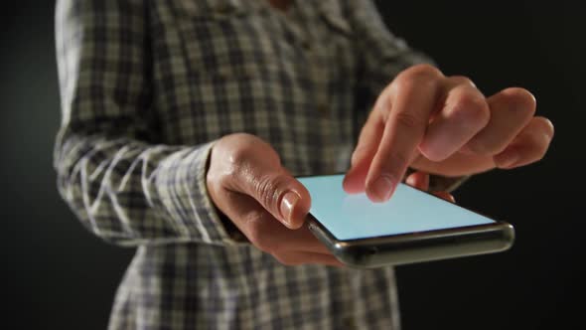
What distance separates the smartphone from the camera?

27.3cm.

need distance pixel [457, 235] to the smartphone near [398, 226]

2.7cm.

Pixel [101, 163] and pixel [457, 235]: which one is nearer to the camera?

Pixel [457, 235].

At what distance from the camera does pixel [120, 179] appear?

39.6cm.

